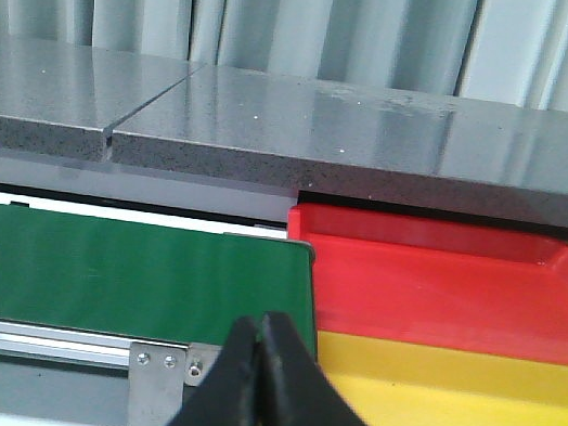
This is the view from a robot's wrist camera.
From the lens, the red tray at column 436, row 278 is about 57cm away.
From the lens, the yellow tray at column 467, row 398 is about 40cm away.
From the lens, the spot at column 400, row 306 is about 51cm away.
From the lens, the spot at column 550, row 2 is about 111cm away.
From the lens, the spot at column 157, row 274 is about 37cm away.
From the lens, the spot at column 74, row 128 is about 59cm away.
